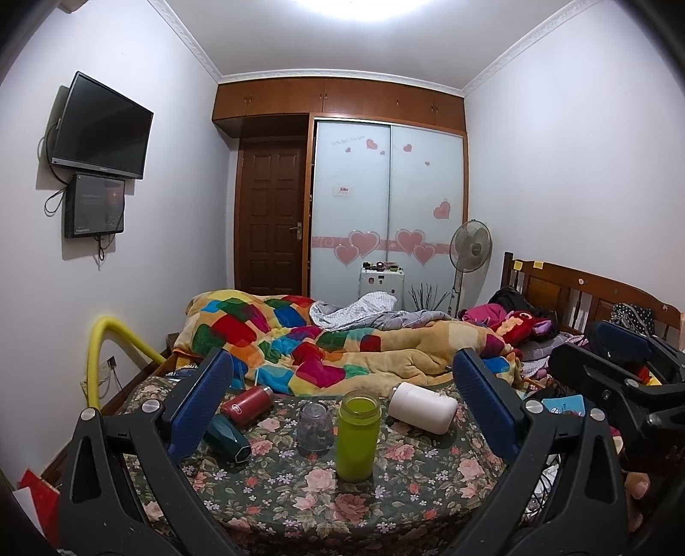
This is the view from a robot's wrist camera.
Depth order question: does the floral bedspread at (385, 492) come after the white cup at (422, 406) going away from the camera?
No.

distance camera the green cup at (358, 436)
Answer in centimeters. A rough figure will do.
32 centimeters.

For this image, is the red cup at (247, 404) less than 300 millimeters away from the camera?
No.

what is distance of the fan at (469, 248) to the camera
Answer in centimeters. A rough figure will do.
187 centimeters.

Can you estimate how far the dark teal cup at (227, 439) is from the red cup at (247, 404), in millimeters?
113 millimeters.

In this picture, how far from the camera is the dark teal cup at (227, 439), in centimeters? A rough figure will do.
36 centimeters.

